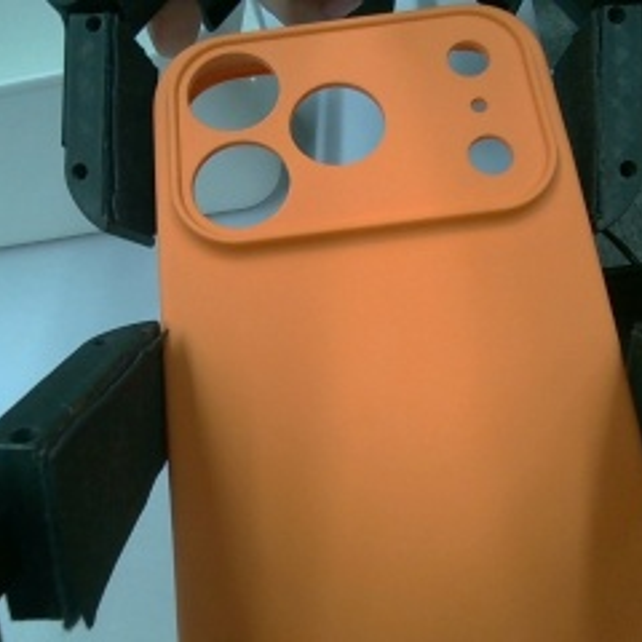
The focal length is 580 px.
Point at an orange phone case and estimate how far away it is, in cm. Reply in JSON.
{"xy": [413, 498], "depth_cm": 8.1}
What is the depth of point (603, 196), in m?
0.11
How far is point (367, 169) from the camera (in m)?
0.09
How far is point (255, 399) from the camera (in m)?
0.09
